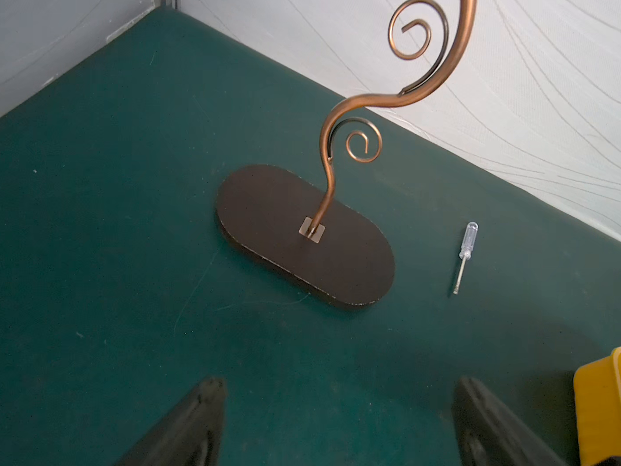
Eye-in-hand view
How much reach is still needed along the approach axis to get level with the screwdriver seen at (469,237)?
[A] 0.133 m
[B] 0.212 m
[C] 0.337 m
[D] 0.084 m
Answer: C
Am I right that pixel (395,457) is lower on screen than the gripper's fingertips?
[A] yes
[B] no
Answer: A
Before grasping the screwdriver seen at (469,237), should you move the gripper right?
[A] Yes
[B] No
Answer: A
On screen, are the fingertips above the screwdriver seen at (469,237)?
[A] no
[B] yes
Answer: A
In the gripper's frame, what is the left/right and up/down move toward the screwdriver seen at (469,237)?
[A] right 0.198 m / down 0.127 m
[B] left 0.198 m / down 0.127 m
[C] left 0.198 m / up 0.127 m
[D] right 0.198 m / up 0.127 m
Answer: A
